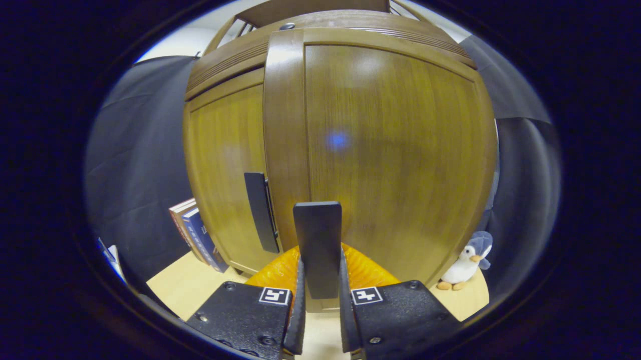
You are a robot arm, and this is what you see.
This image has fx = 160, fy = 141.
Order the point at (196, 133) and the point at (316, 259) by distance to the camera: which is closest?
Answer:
the point at (316, 259)
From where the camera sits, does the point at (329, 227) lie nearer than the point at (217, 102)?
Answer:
yes
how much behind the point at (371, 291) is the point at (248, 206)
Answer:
7.8 inches
